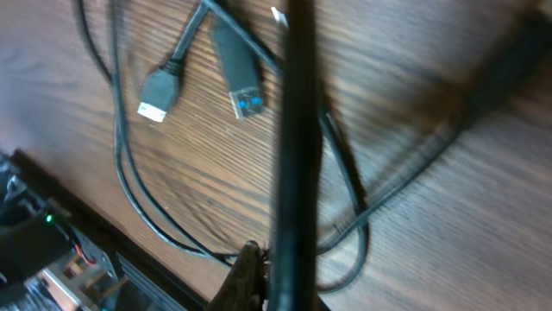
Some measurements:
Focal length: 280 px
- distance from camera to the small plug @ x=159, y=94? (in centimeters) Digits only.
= 15.0
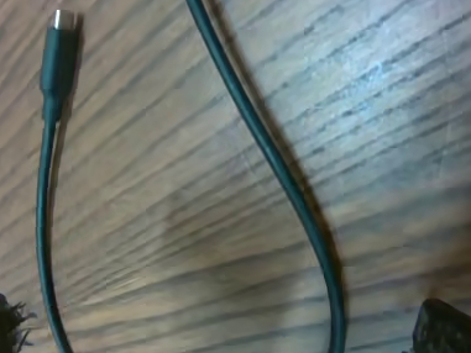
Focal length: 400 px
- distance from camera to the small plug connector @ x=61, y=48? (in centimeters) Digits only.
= 14.4
